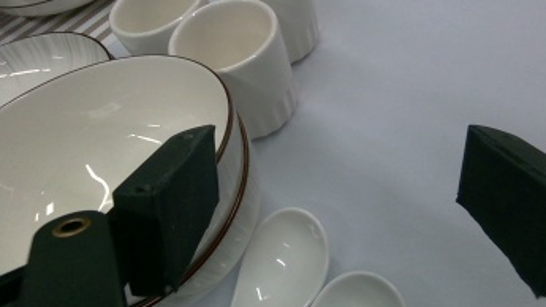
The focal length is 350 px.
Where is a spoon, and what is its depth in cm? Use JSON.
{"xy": [360, 295], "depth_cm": 15.3}
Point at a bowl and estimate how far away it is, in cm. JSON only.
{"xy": [70, 136], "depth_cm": 16.9}
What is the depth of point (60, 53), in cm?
27.6
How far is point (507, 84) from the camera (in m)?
0.22
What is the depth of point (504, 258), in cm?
16.7
